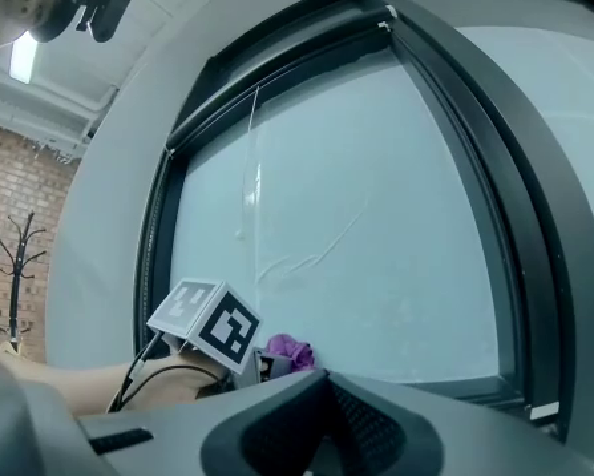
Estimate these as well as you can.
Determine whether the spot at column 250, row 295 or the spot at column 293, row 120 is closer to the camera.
spot at column 250, row 295
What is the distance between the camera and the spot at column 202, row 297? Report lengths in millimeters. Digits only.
174
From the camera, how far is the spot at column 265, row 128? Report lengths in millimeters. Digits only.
542
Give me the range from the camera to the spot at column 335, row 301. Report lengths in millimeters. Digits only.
290
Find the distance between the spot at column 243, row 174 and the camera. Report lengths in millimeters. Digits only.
521
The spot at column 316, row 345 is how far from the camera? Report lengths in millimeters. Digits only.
282
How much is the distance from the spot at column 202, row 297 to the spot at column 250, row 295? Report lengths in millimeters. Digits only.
221
